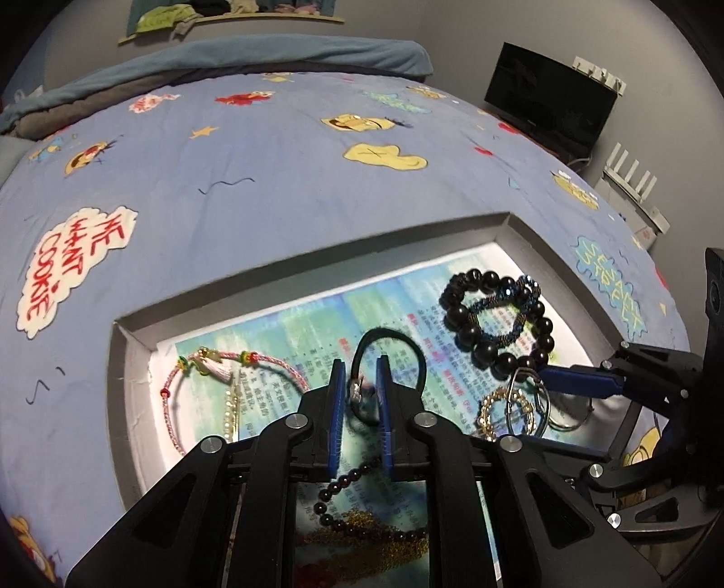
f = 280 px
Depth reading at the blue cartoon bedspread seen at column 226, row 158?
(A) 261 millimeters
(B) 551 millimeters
(A)
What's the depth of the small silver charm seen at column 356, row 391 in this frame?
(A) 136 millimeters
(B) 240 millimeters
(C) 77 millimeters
(A)
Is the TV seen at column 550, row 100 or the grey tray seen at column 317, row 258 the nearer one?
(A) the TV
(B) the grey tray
(B)
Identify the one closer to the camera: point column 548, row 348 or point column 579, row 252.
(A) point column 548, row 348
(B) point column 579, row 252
(A)
